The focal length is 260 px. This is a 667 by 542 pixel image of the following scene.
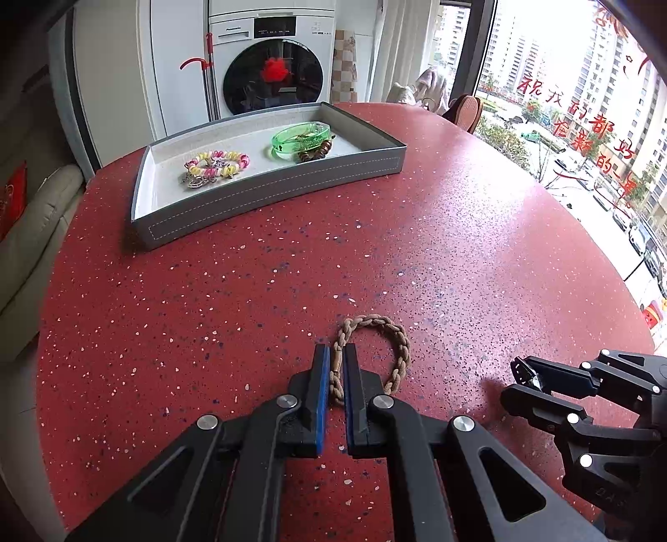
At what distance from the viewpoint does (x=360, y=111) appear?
17.18 inches

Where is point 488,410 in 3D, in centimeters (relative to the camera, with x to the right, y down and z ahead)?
(10.0, 8.2, 13.3)

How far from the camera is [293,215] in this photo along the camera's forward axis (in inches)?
8.76

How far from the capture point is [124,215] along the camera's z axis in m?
0.220

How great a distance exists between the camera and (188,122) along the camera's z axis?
917 mm

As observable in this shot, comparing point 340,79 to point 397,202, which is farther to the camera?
point 340,79

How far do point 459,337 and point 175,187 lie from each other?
32.4 centimetres

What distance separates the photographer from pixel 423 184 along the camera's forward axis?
276 mm

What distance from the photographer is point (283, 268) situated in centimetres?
18.7

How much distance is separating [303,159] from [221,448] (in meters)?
0.284

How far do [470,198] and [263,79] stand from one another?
1180 millimetres

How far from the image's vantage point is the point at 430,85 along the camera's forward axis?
2.360 feet

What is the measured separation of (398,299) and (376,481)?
0.122m

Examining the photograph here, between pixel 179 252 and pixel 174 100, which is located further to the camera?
pixel 174 100

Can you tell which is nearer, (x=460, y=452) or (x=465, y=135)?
(x=460, y=452)

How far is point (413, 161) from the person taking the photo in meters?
0.312

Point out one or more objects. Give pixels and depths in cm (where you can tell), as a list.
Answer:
- green bangle [302, 140]
- grey tray [267, 196]: 22.0 cm
- pink-and-yellow beaded bracelet [217, 165]
- red speckled table [459, 259]: 20.9 cm
- braided rope bracelet [371, 355]

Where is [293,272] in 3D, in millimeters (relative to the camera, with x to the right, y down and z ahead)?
(-31, -9, 186)
